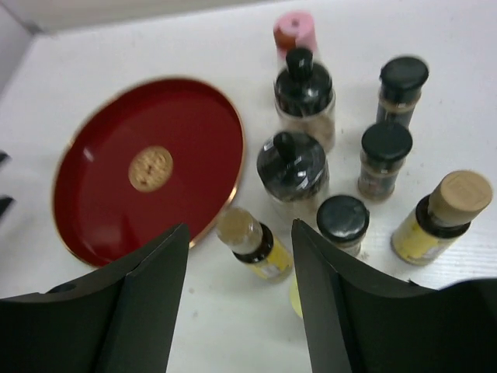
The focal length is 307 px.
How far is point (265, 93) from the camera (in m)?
0.45
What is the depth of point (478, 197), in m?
0.18
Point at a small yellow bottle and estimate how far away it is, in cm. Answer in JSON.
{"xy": [256, 244], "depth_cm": 22.9}
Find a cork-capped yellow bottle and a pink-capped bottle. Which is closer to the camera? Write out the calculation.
Cork-capped yellow bottle: at (438, 217), depth ≈ 20.2 cm
Pink-capped bottle: at (295, 31), depth ≈ 33.5 cm
Comparison: 20.2 < 33.5
Closer: cork-capped yellow bottle
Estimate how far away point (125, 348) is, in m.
0.08
